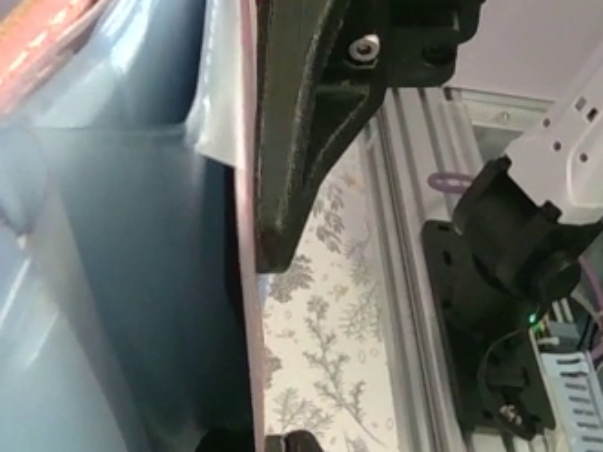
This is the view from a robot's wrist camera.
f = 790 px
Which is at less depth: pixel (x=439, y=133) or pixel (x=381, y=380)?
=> pixel (x=381, y=380)
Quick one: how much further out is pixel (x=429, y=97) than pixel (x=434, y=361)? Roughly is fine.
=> 24 centimeters
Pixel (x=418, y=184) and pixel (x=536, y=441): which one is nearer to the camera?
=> pixel (x=536, y=441)
